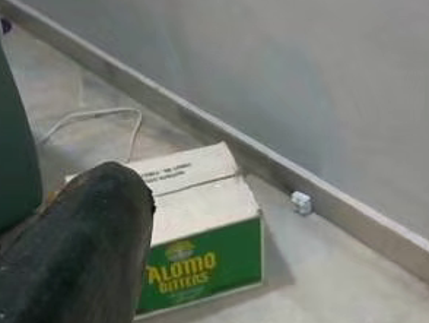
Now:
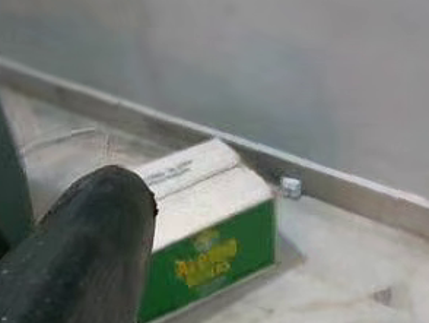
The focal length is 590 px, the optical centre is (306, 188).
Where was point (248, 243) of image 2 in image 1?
[231, 258]
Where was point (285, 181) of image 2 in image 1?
[295, 196]
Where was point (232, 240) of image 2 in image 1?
[210, 253]
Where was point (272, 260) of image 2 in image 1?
[258, 278]
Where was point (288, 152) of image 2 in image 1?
[301, 166]
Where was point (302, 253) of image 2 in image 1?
[293, 276]
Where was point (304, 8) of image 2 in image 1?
[316, 20]
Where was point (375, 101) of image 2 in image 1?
[383, 130]
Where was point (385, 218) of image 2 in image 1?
[389, 253]
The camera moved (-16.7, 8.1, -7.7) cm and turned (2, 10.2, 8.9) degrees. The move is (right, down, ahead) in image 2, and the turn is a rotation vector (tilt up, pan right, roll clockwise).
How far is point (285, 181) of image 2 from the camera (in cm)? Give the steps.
In image 1: (295, 196)
Lens distortion: small
Corrected for the turn = (295, 196) rotated by (-2, -10.2, -8.9) degrees = (192, 227)
Parallax in x = 192 - 285 = -93 px
Pixels from centre = 192 - 306 = -114 px
Depth = (focal length * move right - pixels from centre * move ahead) / parallax = (590 * (-16.7) - (-114) * (-7.7)) / (-93) = (-9853 - 877.8) / (-93) = -10730.8 / (-93) = 115.4 cm
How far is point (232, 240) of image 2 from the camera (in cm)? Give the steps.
In image 1: (210, 253)
Lens distortion: small
Corrected for the turn = (210, 253) rotated by (-2, -10.2, -8.9) degrees = (111, 301)
Parallax in x = 111 - 232 = -121 px
Pixels from centre = 111 - 306 = -195 px
Depth = (focal length * move right - pixels from centre * move ahead) / parallax = (590 * (-16.7) - (-195) * (-7.7)) / (-121) = (-9853 - 1501.5) / (-121) = -11354.5 / (-121) = 93.8 cm
